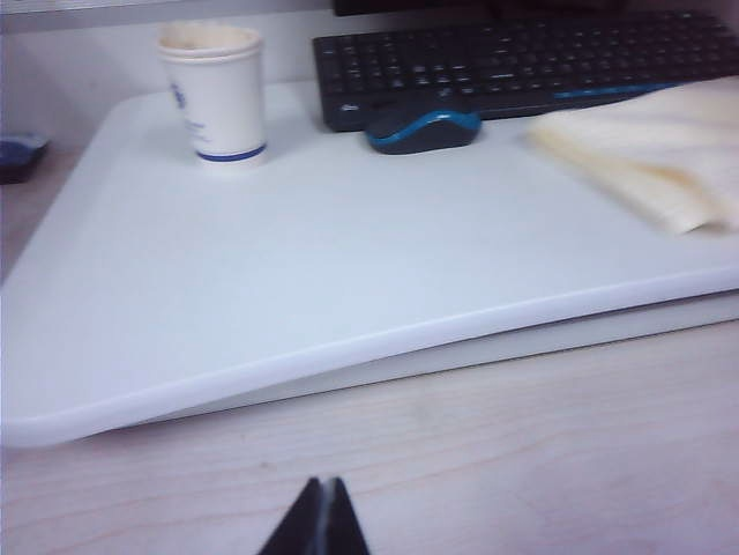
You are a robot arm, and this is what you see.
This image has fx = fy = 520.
Question: Would moving the gripper 8 inches in its pointing direction leave it still before the cloth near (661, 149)? Format: JSON
Answer: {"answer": true}

Question: What side-to-side motion aligns the claw with the cloth in inches? Format: JSON Count left as positive.
Answer: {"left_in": -8.1}

